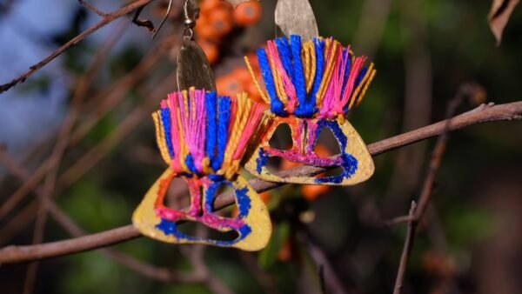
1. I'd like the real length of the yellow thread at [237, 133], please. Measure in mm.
22 mm
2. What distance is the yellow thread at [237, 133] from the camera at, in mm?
271 mm
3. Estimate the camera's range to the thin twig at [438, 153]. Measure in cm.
37.2 cm
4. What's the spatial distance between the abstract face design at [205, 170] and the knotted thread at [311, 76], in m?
0.040 m
